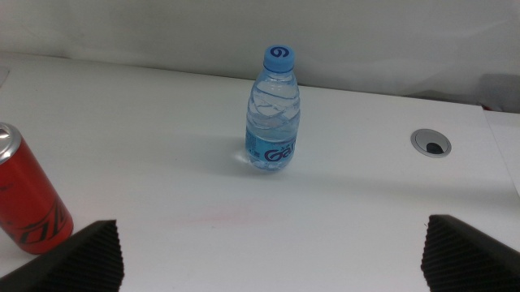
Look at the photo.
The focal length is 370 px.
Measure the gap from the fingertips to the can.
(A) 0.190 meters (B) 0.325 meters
(B) 0.325 meters
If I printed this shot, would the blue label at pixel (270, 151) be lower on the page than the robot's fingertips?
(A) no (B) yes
(A) no
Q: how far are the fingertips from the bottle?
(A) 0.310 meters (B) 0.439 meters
(A) 0.310 meters
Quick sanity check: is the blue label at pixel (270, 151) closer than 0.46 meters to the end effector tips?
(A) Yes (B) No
(A) Yes
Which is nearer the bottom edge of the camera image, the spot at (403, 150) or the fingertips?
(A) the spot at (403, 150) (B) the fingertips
(B) the fingertips
